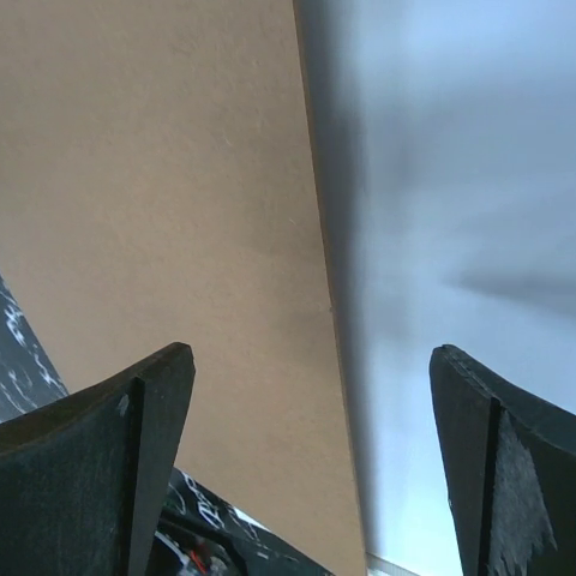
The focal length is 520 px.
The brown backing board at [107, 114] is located one hundred forty-one millimetres from the end effector's fingertips.
